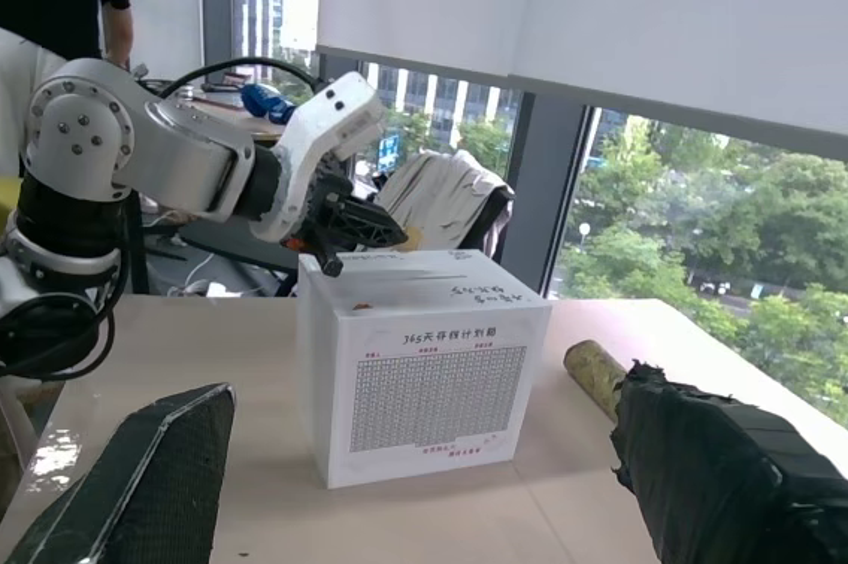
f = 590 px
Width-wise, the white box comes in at 18.9cm.
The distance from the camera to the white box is 40.6cm.
